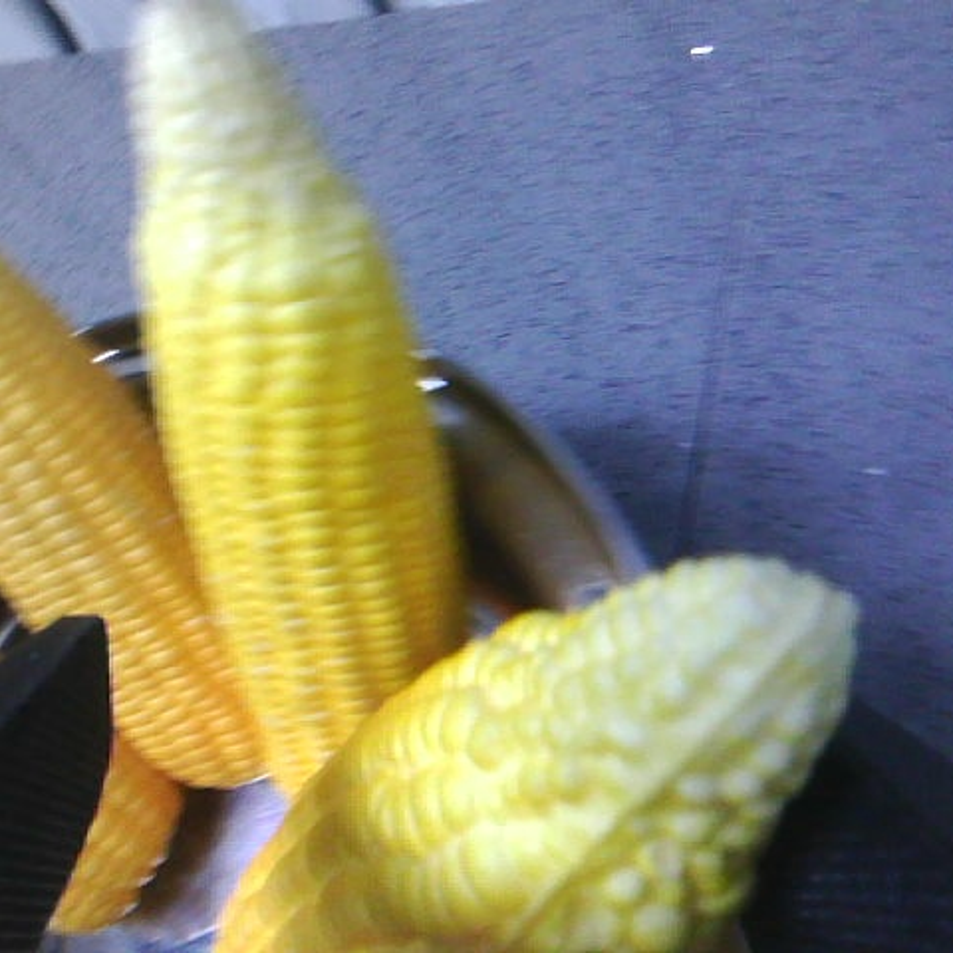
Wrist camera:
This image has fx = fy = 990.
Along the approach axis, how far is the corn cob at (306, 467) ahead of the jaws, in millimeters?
39 mm
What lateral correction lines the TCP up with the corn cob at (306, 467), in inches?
left 0.6 in
